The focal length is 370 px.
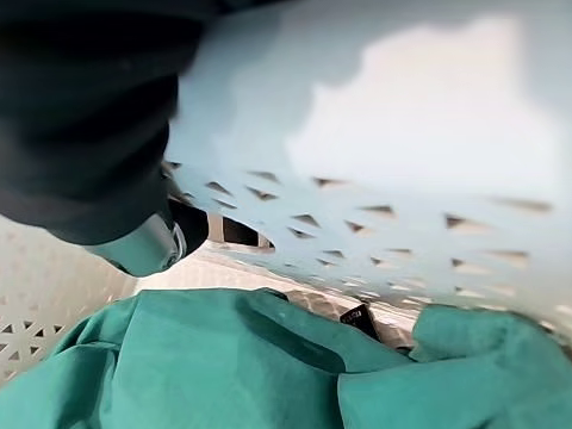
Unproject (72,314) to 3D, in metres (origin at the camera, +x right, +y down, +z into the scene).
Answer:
(-0.128, 0.059, 0.212)

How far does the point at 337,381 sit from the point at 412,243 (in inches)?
2.71

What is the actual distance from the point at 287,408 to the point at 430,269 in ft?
0.206

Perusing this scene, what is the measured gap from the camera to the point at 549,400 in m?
0.096

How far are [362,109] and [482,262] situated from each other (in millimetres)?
42

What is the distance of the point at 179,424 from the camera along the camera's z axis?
0.119 meters

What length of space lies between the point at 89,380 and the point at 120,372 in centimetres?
2.2

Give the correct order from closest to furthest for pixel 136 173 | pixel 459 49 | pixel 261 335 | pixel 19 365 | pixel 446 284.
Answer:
pixel 459 49
pixel 136 173
pixel 446 284
pixel 261 335
pixel 19 365

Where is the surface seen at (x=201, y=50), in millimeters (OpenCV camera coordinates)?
(-13, -24, 57)

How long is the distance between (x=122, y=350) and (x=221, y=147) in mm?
120

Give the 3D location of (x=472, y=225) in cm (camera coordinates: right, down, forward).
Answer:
(2.8, 0.2, 5.8)

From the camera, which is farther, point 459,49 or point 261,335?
point 261,335

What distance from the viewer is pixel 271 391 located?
0.380 ft

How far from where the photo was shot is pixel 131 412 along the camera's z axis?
0.128 m

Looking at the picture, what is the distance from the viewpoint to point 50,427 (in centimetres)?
13.2

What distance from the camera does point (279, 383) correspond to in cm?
11.7

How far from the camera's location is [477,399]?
0.099 metres

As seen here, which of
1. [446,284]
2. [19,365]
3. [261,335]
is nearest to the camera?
[446,284]

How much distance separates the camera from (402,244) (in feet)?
0.253

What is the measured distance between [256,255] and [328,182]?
0.069 metres

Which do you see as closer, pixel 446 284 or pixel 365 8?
pixel 365 8

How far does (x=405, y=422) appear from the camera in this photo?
0.103 metres

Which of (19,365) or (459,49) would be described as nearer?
(459,49)
